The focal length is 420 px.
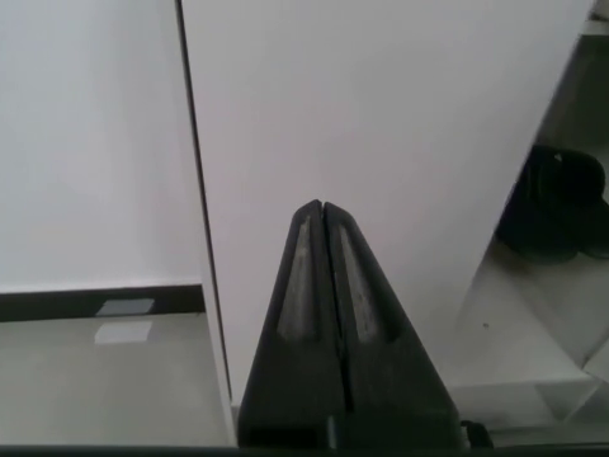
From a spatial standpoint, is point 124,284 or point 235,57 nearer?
point 235,57

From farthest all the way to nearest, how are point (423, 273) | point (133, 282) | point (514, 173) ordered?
point (133, 282) > point (423, 273) > point (514, 173)

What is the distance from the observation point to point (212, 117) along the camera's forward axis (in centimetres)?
25.9

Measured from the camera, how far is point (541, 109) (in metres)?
0.31

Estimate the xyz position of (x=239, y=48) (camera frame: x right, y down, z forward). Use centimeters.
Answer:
(-3.8, -10.4, 23.5)

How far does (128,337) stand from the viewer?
2.724 feet

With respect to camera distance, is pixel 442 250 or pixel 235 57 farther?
pixel 442 250

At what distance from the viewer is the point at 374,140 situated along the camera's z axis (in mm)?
298

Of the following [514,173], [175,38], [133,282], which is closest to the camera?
[175,38]

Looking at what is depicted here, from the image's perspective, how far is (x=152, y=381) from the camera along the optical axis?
0.76 m

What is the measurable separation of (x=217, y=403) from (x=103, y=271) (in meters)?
0.34

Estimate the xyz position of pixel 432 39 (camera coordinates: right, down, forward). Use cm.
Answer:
(7.9, -11.8, 25.7)

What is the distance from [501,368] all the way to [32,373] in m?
0.84

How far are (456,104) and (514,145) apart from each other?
2.87 inches

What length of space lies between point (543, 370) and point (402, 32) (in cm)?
60.8

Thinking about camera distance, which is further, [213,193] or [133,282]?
[133,282]

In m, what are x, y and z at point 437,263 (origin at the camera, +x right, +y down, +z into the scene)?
(0.130, 0.034, 0.406)

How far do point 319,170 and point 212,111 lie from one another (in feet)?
0.29

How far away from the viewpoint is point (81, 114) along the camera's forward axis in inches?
23.14

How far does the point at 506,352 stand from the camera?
0.67 m

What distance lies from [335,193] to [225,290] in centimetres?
13.4

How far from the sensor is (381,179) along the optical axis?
0.32 m

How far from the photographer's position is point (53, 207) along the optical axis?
26.94 inches
